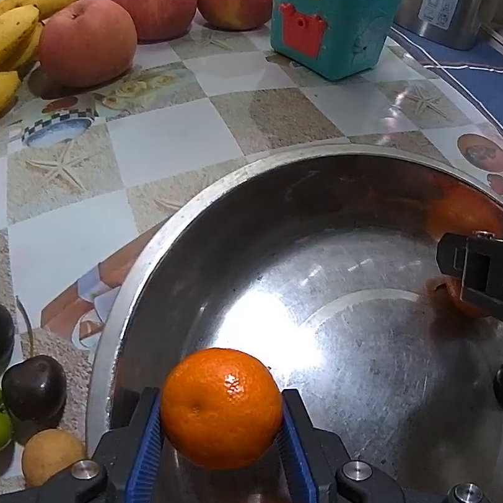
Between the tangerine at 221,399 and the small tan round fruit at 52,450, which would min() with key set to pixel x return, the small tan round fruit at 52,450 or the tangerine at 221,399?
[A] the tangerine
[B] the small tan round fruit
B

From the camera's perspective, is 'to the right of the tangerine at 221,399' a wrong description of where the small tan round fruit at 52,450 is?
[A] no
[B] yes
B

